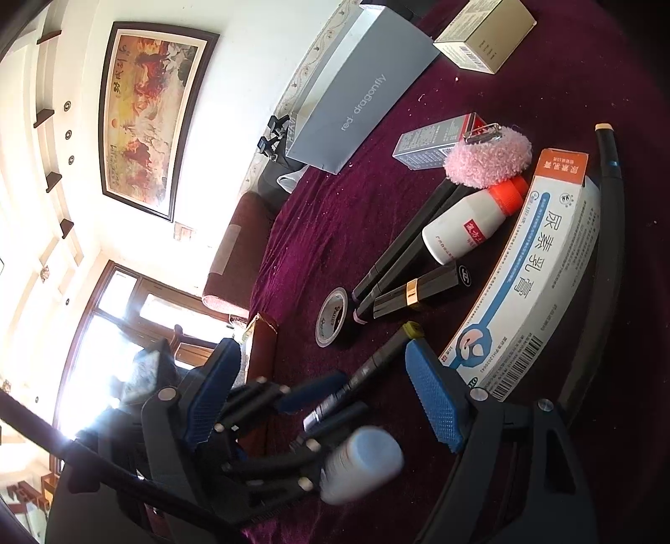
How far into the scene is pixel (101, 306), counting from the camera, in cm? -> About 238.3 cm.
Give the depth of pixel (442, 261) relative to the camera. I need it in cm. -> About 13.3 cm.
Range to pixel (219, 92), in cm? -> About 130.0 cm.
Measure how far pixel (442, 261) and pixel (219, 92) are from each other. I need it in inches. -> About 72.4 in.
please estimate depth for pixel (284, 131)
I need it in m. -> About 1.423 m.
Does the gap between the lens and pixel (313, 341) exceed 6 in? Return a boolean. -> True
